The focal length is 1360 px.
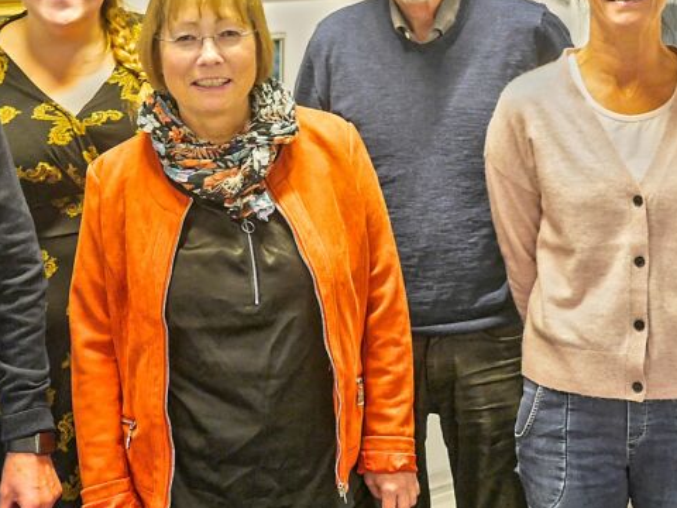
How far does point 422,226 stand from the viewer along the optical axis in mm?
2355

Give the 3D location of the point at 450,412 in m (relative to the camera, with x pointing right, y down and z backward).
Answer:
(0.20, 0.28, -2.42)

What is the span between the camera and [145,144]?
6.60ft

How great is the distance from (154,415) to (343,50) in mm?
799

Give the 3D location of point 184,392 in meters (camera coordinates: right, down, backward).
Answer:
(-0.22, 0.20, -1.99)

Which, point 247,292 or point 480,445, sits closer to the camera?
point 247,292

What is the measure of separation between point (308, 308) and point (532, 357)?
0.38 m

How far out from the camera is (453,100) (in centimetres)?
234

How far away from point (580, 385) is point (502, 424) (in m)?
0.35

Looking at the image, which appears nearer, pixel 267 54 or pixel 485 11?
pixel 267 54

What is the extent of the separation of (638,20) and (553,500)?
0.73 metres

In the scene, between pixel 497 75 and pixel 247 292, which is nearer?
pixel 247 292

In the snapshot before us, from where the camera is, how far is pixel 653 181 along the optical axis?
2.00 meters

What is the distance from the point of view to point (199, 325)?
76.9 inches

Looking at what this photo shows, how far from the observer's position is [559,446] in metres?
2.08

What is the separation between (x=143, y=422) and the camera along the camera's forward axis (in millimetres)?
2003

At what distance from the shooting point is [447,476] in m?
3.90

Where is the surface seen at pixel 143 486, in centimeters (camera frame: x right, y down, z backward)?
(-29, 34, -204)

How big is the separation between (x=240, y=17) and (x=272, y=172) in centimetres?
23

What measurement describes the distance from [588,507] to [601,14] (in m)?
0.74

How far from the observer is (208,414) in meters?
1.98
